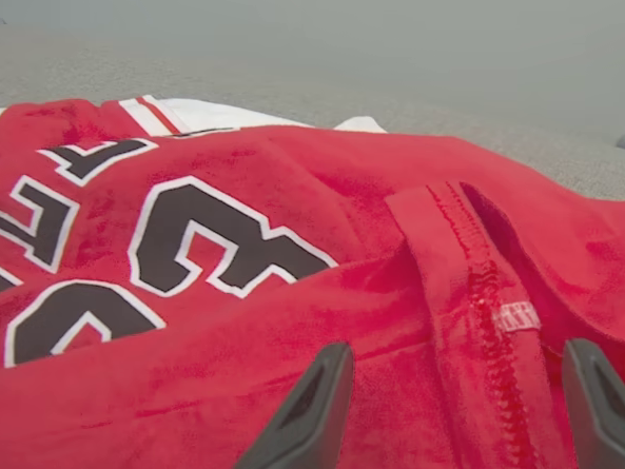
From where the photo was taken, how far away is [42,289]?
0.18 metres

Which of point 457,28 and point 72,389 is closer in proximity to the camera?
point 72,389

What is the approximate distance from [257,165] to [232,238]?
0.082ft

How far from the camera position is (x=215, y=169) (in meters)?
0.18

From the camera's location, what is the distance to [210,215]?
0.600ft

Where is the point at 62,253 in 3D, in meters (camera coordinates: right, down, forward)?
(-0.078, 0.007, 0.192)

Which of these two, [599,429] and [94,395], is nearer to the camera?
[599,429]

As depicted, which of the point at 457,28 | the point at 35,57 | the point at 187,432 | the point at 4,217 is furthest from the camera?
the point at 457,28

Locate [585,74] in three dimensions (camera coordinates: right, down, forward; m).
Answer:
(0.268, -0.164, 0.496)

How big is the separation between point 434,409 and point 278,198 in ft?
0.29

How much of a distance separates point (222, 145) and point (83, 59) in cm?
28.4

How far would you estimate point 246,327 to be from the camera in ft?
0.49

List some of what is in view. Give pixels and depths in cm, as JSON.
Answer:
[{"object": "garment", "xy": [196, 236], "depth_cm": 18.3}]

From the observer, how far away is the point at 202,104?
0.28 m

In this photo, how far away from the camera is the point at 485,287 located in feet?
0.38

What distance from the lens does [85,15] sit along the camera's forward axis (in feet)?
2.84

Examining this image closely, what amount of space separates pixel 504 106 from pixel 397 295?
0.49 meters

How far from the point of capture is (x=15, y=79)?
0.40m
